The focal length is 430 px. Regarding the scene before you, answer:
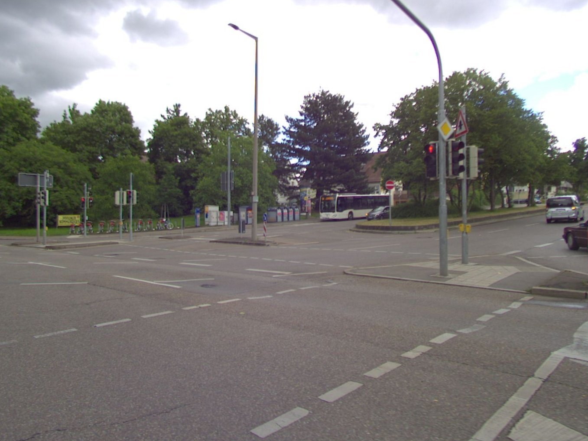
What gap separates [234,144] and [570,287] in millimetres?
43015

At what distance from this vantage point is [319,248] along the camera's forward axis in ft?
57.7

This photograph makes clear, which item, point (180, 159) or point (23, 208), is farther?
point (180, 159)

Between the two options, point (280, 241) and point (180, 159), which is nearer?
point (280, 241)

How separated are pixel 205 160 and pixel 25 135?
21.6 meters

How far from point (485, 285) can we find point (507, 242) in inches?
349

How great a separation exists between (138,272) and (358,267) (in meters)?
5.53

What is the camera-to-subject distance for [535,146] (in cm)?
3514

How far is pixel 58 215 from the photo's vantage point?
40944 millimetres

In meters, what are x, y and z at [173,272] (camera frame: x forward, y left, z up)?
(10.87, 3.05, -1.27)

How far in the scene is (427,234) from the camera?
76.6ft

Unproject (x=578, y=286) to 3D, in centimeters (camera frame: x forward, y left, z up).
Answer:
(790, -504, -114)

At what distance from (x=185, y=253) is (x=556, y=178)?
75012mm

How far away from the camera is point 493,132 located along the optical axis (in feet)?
101

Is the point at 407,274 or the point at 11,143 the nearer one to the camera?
the point at 407,274

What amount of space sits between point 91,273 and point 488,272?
934 centimetres

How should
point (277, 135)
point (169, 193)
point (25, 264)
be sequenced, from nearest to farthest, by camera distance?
point (25, 264)
point (169, 193)
point (277, 135)

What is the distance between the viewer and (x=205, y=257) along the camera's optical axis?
1471 cm

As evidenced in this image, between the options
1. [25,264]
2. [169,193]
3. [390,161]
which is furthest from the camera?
[169,193]

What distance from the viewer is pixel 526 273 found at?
9.54 m

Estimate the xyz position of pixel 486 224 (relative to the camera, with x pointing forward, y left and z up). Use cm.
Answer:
(3024, -1318, -22)

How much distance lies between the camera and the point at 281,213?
4902 centimetres

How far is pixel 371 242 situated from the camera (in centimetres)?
1951
